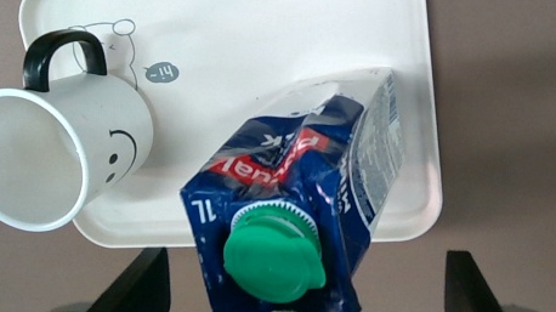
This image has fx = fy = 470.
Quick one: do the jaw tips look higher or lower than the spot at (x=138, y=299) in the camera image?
Higher.

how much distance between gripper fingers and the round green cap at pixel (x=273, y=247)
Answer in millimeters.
22 millimeters.

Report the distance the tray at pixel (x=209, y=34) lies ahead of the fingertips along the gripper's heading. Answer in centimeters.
19.2 centimeters.

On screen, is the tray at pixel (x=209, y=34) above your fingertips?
Yes.

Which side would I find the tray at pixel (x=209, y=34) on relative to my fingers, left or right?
Left.

